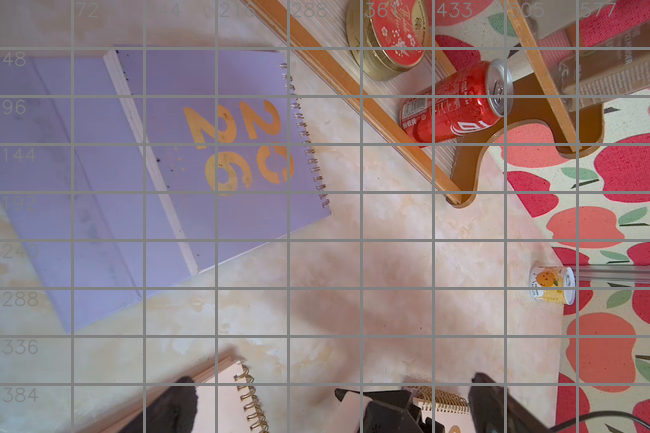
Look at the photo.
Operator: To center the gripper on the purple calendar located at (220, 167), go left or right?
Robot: left
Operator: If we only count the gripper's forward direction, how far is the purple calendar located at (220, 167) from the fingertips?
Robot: 15.0 cm
